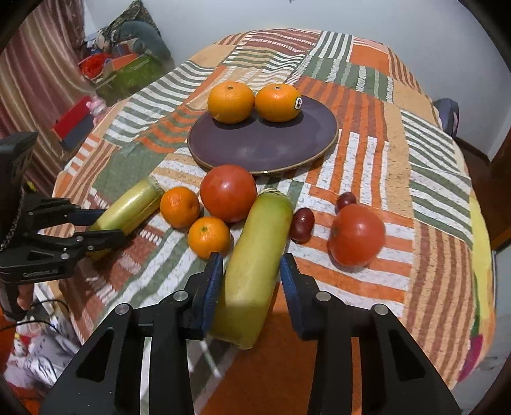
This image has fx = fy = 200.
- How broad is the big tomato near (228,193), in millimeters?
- Looks like 46 millimeters.
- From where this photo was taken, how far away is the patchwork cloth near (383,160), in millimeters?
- 190 millimeters or so.
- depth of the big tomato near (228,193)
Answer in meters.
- The camera is 0.148 meters from the big tomato near (228,193).
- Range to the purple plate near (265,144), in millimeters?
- About 227 millimeters.
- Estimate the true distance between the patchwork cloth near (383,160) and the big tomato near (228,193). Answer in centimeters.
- It's about 18.6 centimeters.
